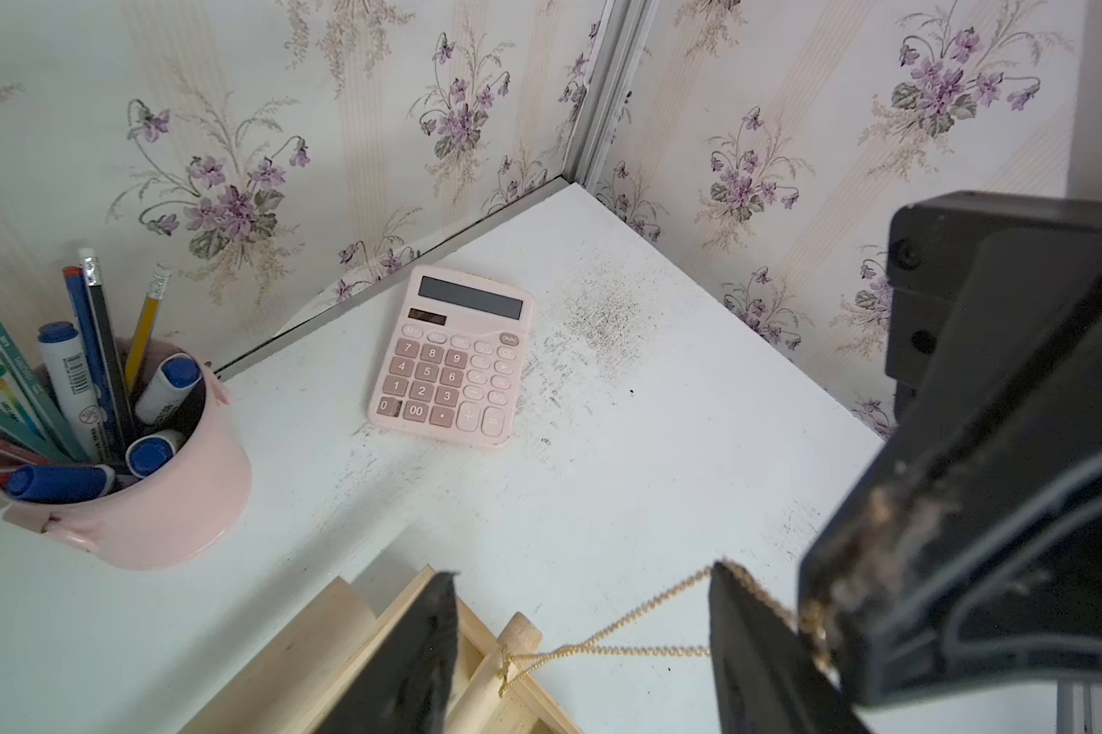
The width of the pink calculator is 11.8 centimetres.
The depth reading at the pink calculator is 43.6 centimetres.
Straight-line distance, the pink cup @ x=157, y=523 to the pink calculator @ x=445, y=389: 20.0 centimetres.
